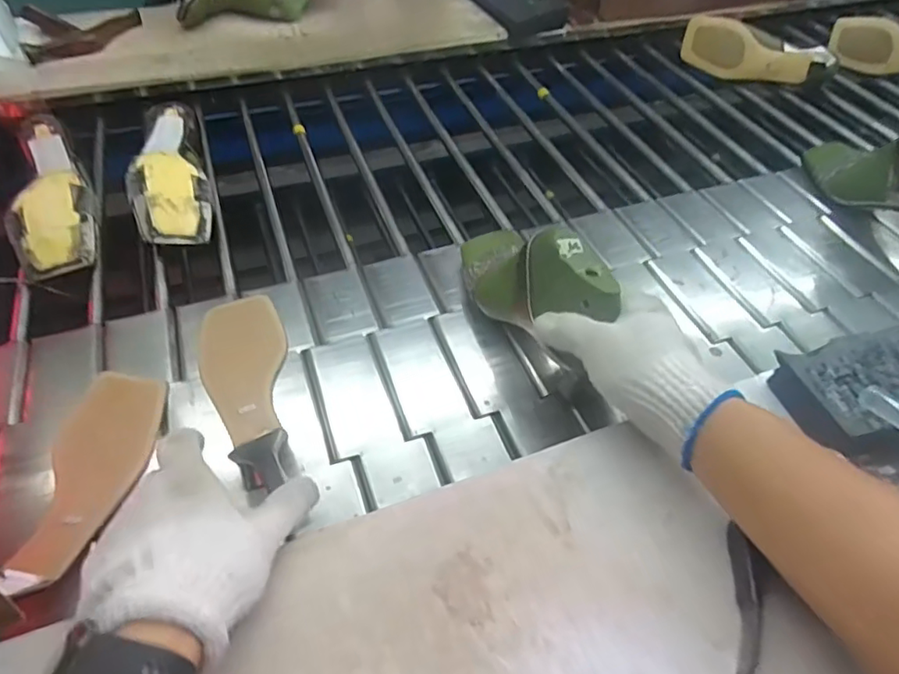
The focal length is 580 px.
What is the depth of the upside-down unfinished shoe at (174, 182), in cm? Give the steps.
Opposite edges: (153, 106), (182, 245)
Physical size across the view ≈ 16.4 cm
Size in pixels = sqrt((182 - 153)^2 + (245 - 106)^2) = 142 px
Distance from the camera = focal length * physical size / size in pixels = 580 * 16.4 / 142 = 67.0 cm
